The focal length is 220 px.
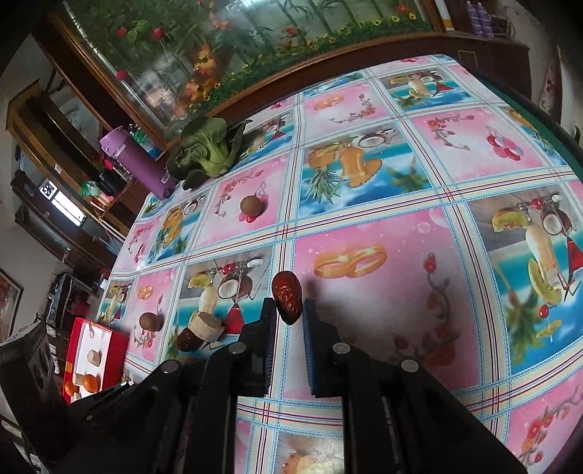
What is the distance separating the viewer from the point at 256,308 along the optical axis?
17.2cm

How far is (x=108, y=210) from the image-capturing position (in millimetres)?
1569

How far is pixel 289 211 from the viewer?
0.21 m

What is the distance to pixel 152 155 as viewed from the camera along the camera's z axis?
1196mm

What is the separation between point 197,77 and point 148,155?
87.0 centimetres

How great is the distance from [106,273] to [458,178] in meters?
3.79

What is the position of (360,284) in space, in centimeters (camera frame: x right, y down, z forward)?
(4.7, 2.5, 14.2)

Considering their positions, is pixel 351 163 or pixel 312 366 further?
pixel 351 163

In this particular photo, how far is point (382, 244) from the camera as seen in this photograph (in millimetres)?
150

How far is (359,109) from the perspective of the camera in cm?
27.2

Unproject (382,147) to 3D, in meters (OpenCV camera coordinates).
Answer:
(0.098, -0.105, 0.206)

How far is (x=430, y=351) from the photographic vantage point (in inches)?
3.83

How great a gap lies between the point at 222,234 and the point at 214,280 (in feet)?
0.20

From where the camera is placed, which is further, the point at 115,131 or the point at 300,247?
the point at 115,131

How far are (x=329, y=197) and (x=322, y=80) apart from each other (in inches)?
40.40

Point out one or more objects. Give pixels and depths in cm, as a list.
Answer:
- red date [287, 297]: 11.6 cm

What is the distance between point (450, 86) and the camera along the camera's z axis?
0.20m

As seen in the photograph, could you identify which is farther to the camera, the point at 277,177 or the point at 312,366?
the point at 277,177
